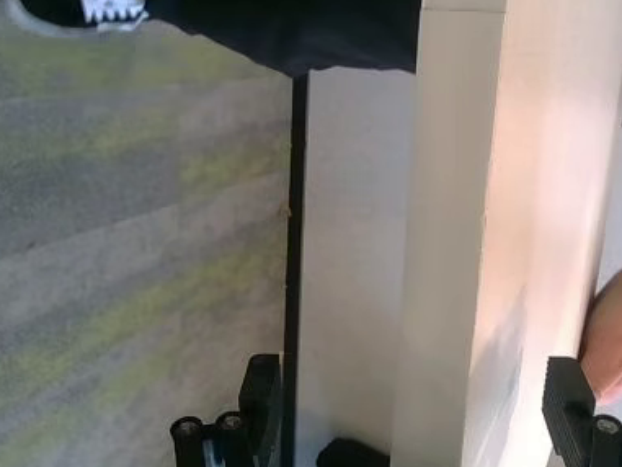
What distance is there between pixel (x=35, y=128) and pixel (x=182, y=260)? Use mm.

427 millimeters.

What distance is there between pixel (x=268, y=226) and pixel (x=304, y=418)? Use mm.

594 millimeters.

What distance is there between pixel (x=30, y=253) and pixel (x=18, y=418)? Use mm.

258 millimeters.

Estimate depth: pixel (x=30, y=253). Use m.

0.993 meters.

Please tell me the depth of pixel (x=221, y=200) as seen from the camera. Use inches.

54.0 inches.

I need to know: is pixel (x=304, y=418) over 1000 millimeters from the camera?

Yes.

